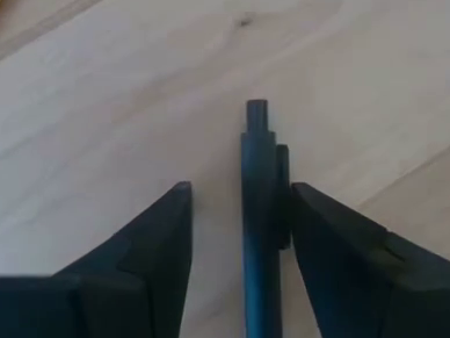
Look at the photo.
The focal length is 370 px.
The TCP must translate sideways to align with the short black pen @ (261, 210), by 0.5 centimetres right.
The short black pen @ (261, 210) appears at a camera distance of 10.0 centimetres.
